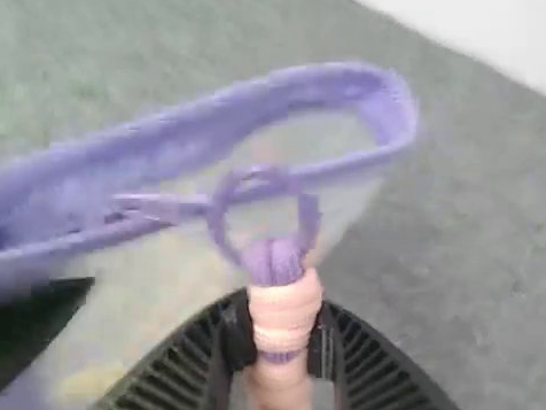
Is the distance from the camera to the surface at (450,109) greater than the distance to the surface at (189,343)? Yes or no? -> Yes
how far away is the surface at (371,355) from the camera in this shot
Report lengths in cm. Number only. -> 10.2
From where this photo was taken, how far away is the surface at (451,225) (cm)? Number only. -> 39.4
How far back from the lens is the surface at (509,102) (cm)? Number only. -> 46.5
Compute the norm of the vector from the surface at (509,102) to the surface at (138,291). Report lengths in cm. Number only. -> 36.4
Give me the depth of the surface at (379,162). Report lengths in cm. Number only. -> 40.4
Quick one: depth of the surface at (138,291) (cm)? Number only. -> 32.3
